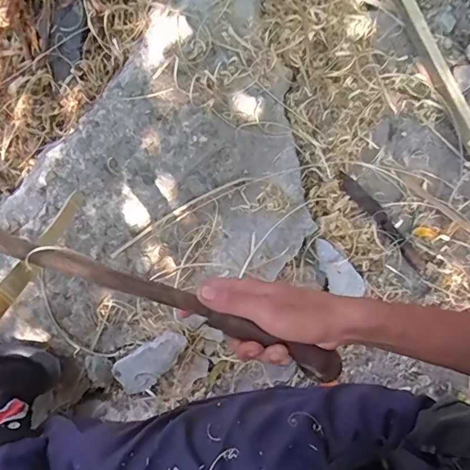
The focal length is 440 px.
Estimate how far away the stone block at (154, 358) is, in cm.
79.3
